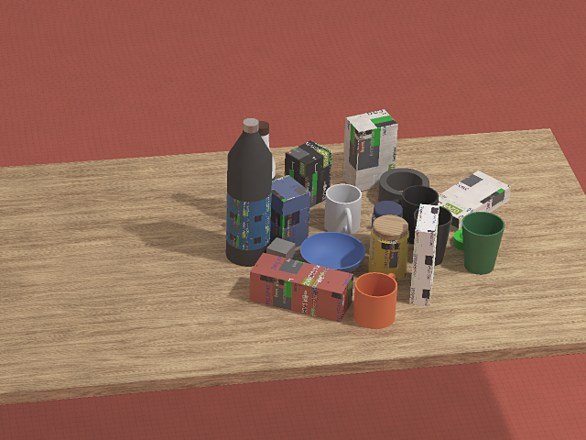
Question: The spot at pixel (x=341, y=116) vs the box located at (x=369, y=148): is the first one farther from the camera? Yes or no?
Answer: Yes.

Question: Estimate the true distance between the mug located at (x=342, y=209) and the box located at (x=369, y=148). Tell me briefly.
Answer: roughly 0.18 m

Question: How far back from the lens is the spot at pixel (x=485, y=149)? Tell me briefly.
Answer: Roughly 4.67 m.

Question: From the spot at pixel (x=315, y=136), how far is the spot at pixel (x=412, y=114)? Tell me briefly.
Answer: Just about 0.30 m.

